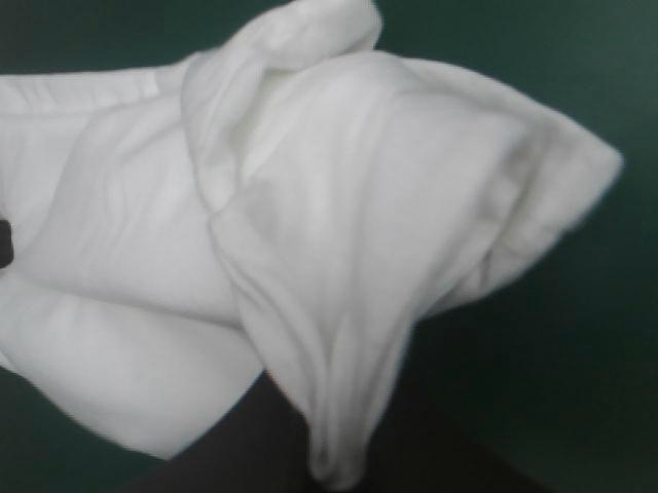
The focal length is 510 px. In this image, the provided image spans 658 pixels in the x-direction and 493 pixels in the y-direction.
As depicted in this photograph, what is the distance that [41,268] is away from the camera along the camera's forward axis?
0.200 m

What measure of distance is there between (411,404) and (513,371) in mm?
61

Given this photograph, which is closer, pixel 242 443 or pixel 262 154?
pixel 242 443

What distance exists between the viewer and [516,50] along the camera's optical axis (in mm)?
128

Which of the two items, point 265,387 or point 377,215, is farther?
point 377,215

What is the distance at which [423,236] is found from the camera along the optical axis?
0.110 meters

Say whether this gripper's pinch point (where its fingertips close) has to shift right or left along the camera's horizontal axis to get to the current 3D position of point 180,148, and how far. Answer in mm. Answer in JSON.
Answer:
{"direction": "left", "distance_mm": 50}

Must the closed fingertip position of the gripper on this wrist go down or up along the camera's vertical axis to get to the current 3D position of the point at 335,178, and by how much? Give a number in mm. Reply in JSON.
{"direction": "up", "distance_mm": 43}

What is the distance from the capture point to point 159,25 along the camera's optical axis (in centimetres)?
20.2

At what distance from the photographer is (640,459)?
117mm

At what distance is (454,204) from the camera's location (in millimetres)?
109

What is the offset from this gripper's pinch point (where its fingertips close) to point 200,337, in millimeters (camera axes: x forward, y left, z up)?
(38, 41, -4)

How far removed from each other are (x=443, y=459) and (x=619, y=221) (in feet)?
0.256

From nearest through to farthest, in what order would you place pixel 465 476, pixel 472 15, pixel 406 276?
1. pixel 465 476
2. pixel 406 276
3. pixel 472 15

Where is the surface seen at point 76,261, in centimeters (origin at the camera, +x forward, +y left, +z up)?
(18.8, 9.2, -1.4)

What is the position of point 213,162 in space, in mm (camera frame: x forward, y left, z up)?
(140, 32, 17)

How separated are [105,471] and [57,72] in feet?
0.605

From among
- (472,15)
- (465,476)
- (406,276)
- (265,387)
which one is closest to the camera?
(465,476)

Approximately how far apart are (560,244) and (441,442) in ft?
0.226

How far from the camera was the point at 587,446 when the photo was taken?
0.404 feet

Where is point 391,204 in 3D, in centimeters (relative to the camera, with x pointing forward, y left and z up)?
(11.5, -1.4, 0.4)

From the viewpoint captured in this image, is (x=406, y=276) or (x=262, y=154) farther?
(x=262, y=154)

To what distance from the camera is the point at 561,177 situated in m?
0.114

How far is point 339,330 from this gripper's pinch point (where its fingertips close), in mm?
23

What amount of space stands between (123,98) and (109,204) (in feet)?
0.140

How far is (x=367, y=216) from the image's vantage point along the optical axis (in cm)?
11.6

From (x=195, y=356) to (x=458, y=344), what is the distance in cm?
8.0
